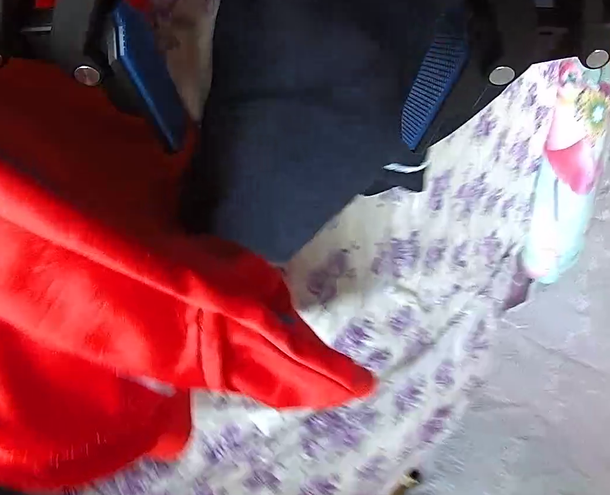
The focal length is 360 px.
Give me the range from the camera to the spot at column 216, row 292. Roughly 8.4 cm.
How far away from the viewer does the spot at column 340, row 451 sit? Depth: 33.8 cm.
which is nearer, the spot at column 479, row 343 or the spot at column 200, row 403 The spot at column 200, row 403, by the look of it.
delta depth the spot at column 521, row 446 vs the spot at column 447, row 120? 31.9 cm, approximately.
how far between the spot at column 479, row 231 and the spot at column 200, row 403 About 38.4 cm apart.
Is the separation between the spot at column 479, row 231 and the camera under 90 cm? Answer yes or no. yes
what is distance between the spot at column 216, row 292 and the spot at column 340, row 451 ~33.2 cm
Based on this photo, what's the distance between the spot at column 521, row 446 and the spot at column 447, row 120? Just about 54.0 cm.
